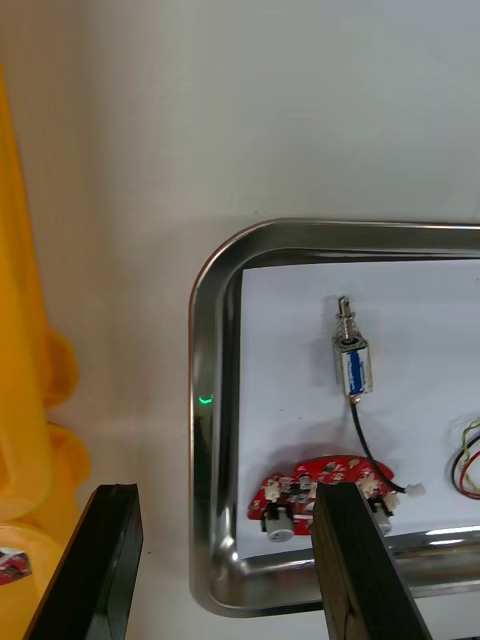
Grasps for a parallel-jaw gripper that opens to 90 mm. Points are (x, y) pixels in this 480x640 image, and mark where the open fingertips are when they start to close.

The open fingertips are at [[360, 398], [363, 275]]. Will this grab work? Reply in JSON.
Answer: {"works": true}

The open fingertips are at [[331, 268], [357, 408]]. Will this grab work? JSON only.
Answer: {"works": true}

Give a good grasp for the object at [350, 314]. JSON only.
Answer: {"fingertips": [[311, 352], [380, 334]]}

